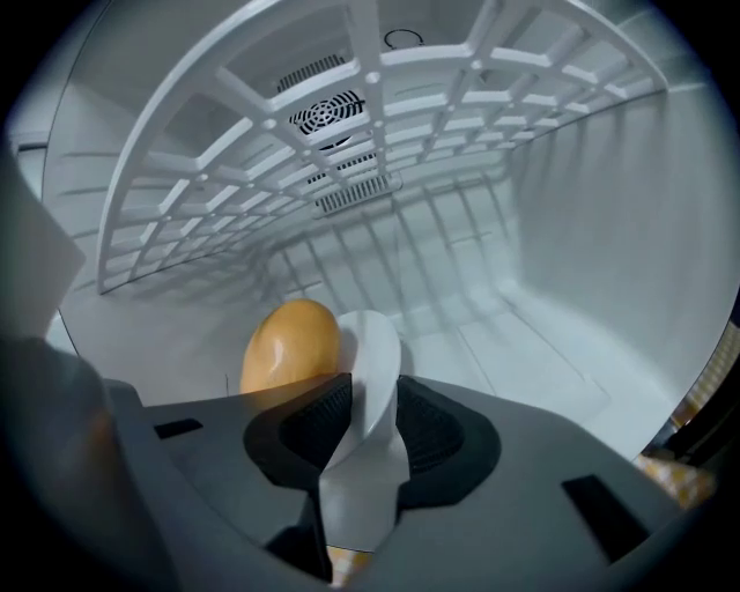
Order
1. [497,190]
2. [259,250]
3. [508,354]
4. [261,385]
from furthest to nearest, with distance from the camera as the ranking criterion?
[259,250] → [497,190] → [508,354] → [261,385]

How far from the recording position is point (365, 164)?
0.113 m

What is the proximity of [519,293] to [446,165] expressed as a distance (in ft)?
0.543

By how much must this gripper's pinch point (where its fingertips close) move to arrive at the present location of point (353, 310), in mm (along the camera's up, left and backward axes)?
(31, 16, -110)

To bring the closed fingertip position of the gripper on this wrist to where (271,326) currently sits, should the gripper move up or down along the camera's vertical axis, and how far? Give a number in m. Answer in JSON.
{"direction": "up", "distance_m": 0.030}

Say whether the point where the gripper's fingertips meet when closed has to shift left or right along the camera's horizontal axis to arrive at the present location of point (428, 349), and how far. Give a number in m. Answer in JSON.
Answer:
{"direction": "right", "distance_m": 0.062}

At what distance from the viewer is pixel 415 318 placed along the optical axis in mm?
204

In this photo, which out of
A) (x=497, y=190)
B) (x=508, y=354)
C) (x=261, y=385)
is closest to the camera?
(x=261, y=385)

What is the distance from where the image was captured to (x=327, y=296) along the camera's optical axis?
0.213 m

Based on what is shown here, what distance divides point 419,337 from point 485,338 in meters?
0.066

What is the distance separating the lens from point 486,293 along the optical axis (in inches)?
7.46

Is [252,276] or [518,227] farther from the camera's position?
[252,276]

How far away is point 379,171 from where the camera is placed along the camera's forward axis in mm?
135

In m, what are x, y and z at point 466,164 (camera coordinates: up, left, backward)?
(0.137, -0.101, -0.148)

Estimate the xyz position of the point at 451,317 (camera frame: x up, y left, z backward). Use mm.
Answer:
(-28, -91, -189)

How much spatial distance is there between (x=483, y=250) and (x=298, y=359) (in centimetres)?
21.0

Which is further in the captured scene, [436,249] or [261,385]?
[436,249]

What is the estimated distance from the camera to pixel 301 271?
0.205 m

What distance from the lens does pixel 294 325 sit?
0.357 ft

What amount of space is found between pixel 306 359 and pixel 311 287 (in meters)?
0.123

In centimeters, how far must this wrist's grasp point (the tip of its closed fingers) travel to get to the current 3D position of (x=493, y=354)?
11.1

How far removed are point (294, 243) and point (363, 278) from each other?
0.305 feet

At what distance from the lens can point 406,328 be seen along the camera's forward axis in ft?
0.650

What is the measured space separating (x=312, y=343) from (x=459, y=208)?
0.190m

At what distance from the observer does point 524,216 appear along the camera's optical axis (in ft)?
0.472

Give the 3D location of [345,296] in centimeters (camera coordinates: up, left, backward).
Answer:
(-0.4, 3.2, -21.1)
